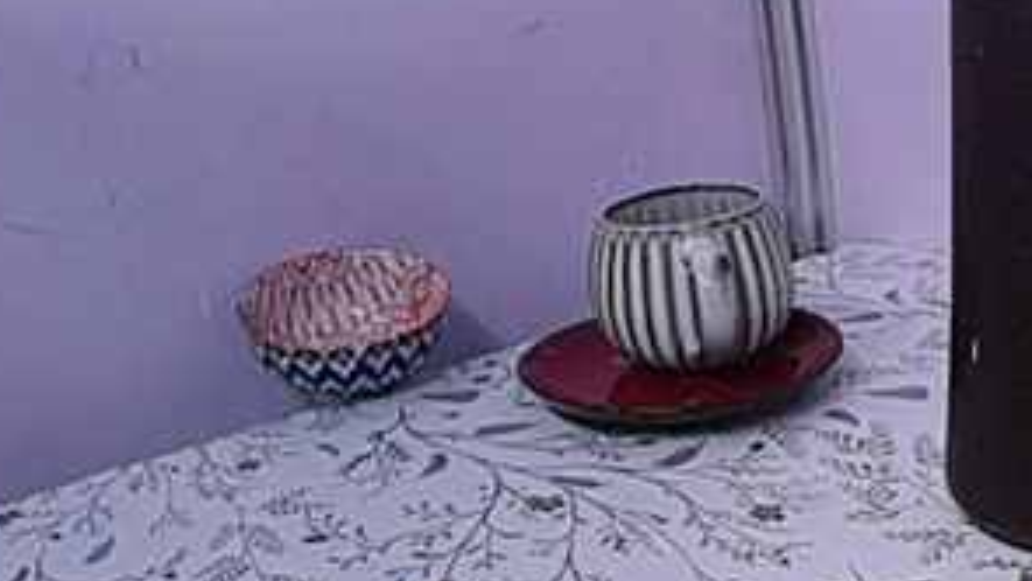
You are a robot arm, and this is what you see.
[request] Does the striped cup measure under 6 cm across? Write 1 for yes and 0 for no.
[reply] 0
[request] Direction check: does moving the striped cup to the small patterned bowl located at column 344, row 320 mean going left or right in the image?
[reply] left
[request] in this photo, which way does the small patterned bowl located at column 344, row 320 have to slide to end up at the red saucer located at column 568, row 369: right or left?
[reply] right
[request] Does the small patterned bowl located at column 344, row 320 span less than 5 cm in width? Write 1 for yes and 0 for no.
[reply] 0
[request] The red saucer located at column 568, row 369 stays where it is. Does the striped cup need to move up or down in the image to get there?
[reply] down
